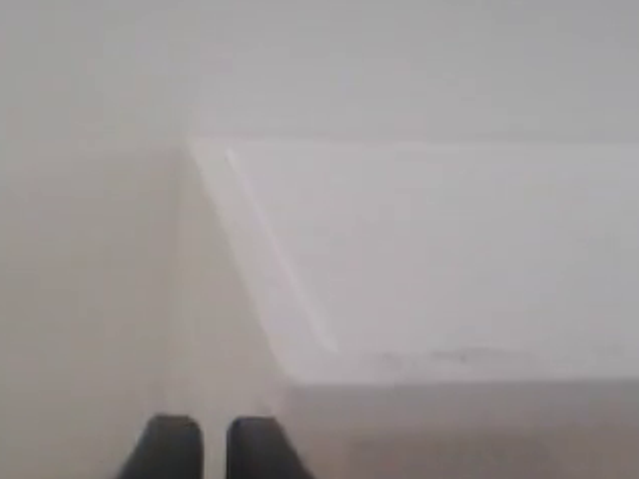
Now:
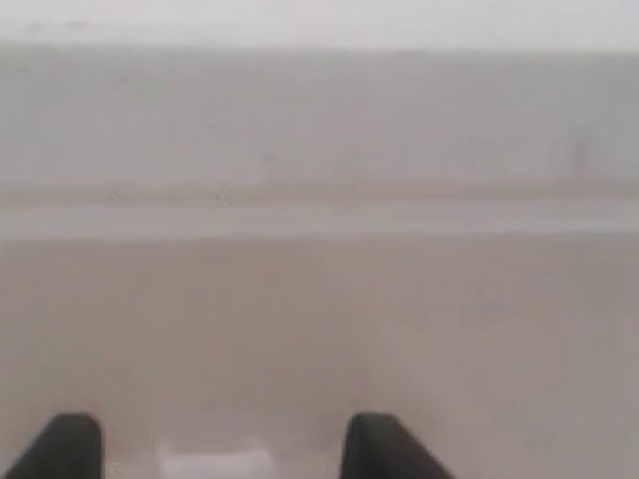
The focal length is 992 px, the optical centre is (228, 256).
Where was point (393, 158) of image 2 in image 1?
[609, 425]
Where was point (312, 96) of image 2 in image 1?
[584, 406]
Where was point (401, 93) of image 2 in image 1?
[616, 404]
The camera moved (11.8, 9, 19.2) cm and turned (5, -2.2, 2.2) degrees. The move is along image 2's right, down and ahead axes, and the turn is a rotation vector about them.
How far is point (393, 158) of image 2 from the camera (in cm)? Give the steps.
Same point in image 1: (609, 425)
Lens distortion: small
With the camera's turn undone = (609, 425) rotated by (-5, 2.2, -2.2) degrees = (669, 503)
Disparity in y = 503 - 158 = 345 px
Pixels from centre = 503 - 256 = 247 px
Depth = (focal length * move down - pixels from centre * move ahead) / disparity = (992 * 9 - 247 * 19.2) / 345 = (8928 - 4742.4) / 345 = 4185.6 / 345 = 12.1 cm
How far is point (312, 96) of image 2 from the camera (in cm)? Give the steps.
Same point in image 1: (584, 406)
Lens distortion: small
With the camera's turn undone = (584, 406) rotated by (-5, 2.2, -2.2) degrees = (641, 484)
Disparity in y = 484 - 96 = 388 px
Pixels from centre = 484 - 256 = 228 px
Depth = (focal length * move down - pixels from centre * move ahead) / disparity = (992 * 9 - 228 * 19.2) / 388 = (8928 - 4377.6) / 388 = 4550.4 / 388 = 11.7 cm
